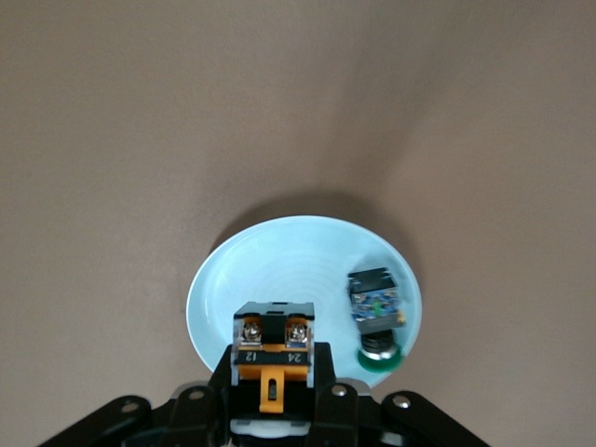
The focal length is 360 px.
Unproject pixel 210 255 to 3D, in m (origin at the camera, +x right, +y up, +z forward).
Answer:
(-0.065, -0.020, 0.262)

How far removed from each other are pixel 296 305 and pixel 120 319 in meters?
0.233

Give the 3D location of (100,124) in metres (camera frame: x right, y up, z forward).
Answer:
(-0.136, 0.070, 0.243)

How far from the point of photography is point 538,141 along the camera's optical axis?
254 millimetres

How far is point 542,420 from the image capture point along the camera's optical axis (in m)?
0.370

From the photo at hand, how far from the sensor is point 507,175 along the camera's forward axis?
0.263 m

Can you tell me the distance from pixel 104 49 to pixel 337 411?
245mm

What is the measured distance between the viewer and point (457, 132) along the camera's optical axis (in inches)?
9.85

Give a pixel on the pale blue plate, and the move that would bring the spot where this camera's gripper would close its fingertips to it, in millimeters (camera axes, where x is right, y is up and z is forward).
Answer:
(288, 271), offset (0, 27, 126)

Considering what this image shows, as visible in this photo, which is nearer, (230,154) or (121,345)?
(230,154)

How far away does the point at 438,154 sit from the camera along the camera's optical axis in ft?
0.840

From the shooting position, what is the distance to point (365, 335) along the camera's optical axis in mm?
286

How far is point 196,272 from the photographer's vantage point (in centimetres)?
29.2

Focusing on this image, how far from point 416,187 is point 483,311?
13.5 centimetres

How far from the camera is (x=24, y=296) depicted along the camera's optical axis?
29.8cm

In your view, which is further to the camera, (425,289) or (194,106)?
(425,289)

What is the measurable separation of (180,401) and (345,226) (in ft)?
0.574

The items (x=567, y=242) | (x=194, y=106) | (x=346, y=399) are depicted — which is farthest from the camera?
(x=567, y=242)

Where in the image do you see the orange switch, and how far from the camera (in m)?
(274, 354), 0.120 m
